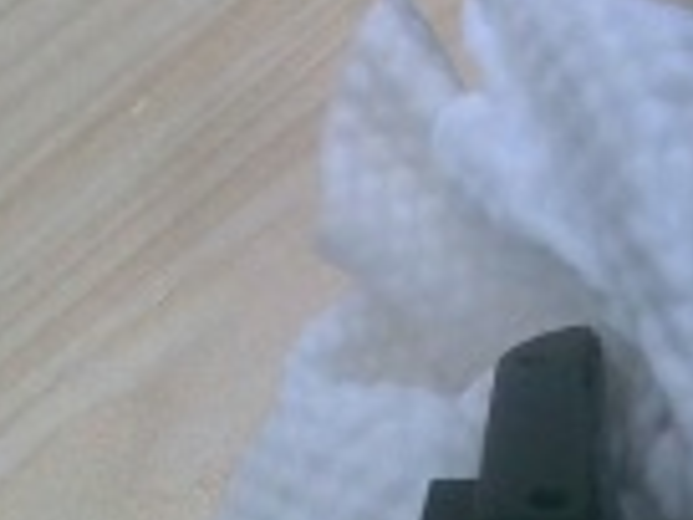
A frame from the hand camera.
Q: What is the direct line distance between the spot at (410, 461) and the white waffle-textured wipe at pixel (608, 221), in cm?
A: 2.6 cm
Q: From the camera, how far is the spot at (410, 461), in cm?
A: 9.4 cm
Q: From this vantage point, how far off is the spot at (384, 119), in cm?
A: 10.7 cm
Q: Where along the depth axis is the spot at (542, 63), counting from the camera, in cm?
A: 9.4 cm
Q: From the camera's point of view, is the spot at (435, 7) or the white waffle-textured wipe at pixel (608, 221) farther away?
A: the spot at (435, 7)
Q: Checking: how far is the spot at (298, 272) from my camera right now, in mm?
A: 149 mm
